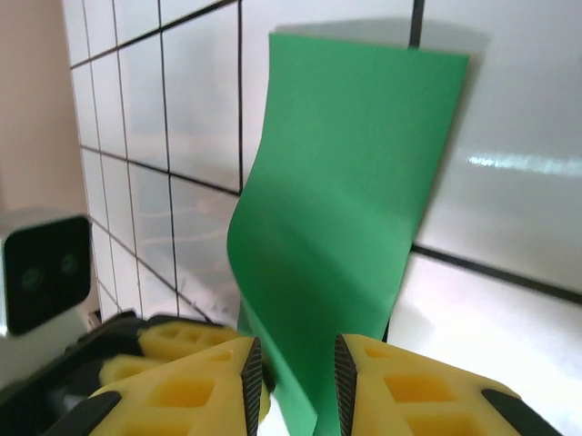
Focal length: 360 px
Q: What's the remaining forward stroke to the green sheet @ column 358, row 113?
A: Roughly 7 cm ahead of the tips.
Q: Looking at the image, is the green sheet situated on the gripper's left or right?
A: Right for the green sheet.
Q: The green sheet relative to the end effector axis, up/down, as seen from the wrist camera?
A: Nudge it 5 cm up.
